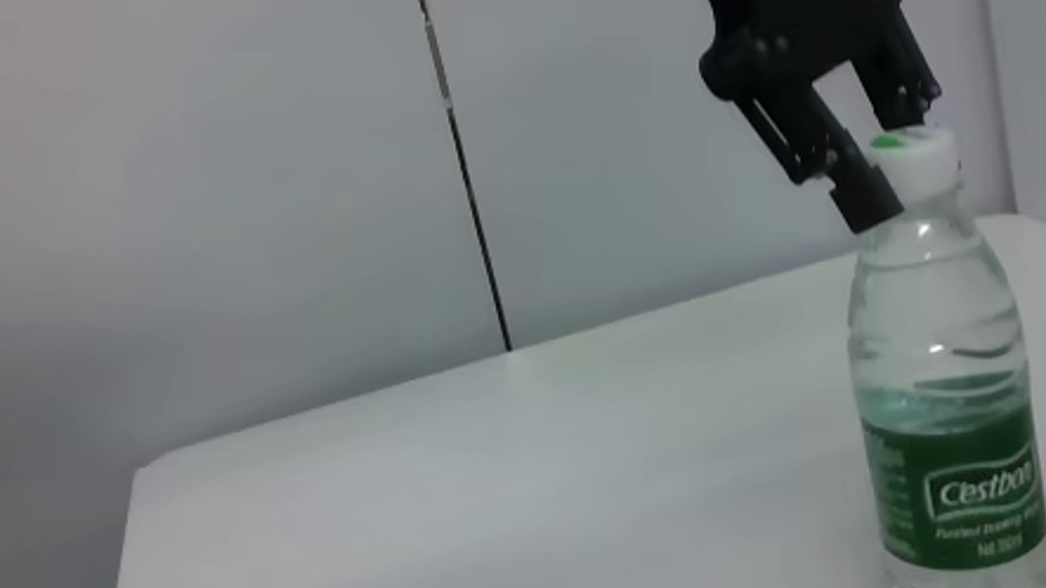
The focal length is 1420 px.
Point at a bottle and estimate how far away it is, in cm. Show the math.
Pixel: (950, 419)
Edges: (856, 398), (1028, 368)
Apparent size = √((1028 - 856)² + (398 - 368)²) = 175 px
Physical size ≈ 5.9 cm
Distance from the camera = focal length × physical size / apparent size = 1420 × 5.9 / 175 = 47.9 cm
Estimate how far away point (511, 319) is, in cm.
94.2
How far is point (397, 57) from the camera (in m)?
0.871
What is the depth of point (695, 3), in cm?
89.6
